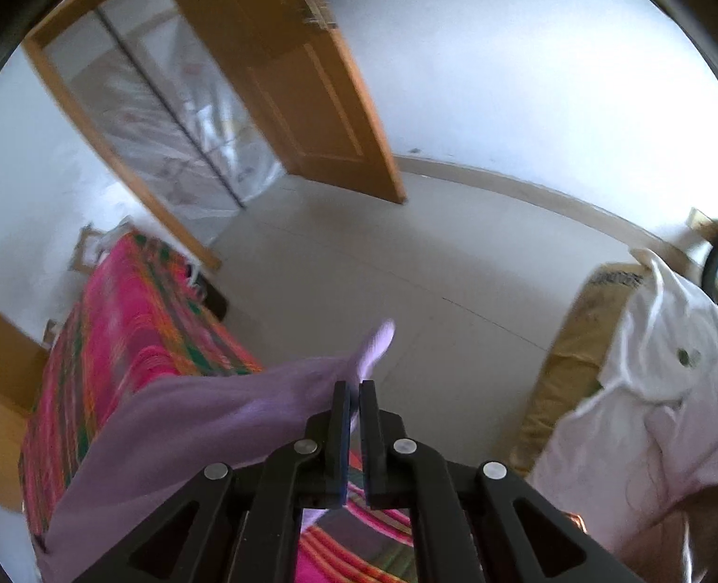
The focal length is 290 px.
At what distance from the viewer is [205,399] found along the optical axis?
5.20 inches

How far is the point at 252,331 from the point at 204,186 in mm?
1054

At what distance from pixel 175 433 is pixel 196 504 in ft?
0.33

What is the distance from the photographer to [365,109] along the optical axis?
2.964ft

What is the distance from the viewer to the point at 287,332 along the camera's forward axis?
1.08 metres

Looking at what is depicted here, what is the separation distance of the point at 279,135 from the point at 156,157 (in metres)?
0.75

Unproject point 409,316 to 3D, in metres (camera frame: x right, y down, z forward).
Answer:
(0.165, 0.080, 0.935)

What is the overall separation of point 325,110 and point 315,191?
579 mm

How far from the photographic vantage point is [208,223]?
1649 mm

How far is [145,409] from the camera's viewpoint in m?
0.13

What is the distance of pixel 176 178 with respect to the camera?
137.8 centimetres

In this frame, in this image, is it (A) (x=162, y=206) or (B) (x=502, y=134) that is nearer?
(B) (x=502, y=134)

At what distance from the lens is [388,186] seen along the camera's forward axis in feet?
3.97

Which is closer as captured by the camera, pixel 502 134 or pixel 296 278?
pixel 502 134

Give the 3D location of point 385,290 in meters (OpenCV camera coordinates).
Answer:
(0.092, -0.003, 1.027)

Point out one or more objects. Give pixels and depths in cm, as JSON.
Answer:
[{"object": "bedspread", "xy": [122, 335], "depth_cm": 20.6}, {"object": "open door", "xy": [311, 87], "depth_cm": 96.4}, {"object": "grey floor", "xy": [382, 246], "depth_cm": 115.4}]

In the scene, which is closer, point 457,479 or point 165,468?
point 457,479

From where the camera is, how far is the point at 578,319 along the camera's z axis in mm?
341
